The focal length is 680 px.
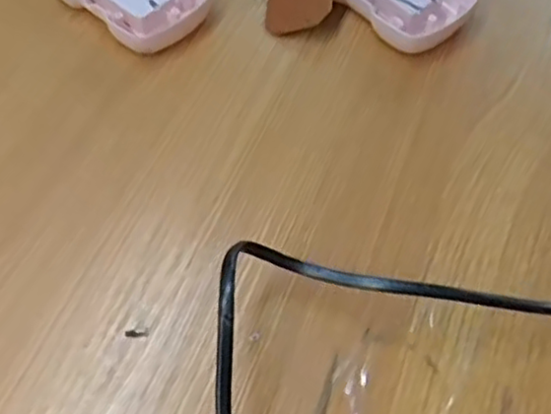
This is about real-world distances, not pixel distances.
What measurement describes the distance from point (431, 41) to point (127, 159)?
162 mm

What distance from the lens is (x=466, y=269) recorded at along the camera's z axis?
0.279 metres

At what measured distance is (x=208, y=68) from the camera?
0.340 m

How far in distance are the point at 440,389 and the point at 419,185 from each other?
0.289 feet

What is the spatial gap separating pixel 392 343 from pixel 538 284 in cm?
6.6

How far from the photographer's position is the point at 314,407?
0.248 metres

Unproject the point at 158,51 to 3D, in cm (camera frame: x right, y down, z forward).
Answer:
(-6.0, -7.9, 34.3)

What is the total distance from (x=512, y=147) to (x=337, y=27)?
0.110 m

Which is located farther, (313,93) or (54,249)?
(313,93)

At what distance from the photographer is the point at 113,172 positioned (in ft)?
0.990

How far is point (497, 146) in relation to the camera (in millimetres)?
311

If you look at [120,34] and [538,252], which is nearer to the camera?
[538,252]

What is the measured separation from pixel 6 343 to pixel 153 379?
0.059 m

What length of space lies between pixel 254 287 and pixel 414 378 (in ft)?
0.228

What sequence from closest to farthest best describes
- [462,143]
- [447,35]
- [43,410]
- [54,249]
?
[43,410], [54,249], [462,143], [447,35]

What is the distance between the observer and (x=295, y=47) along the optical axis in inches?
13.67

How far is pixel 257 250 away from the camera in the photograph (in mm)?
263

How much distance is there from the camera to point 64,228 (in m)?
0.286

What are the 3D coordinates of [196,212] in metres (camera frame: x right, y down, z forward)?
(-0.034, 0.002, 0.292)

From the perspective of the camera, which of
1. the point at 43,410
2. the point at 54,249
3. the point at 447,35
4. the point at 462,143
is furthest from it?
the point at 447,35

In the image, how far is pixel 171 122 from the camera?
319 millimetres

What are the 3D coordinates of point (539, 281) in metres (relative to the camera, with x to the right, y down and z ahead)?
(0.106, 0.030, 0.277)

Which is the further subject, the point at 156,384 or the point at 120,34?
the point at 120,34
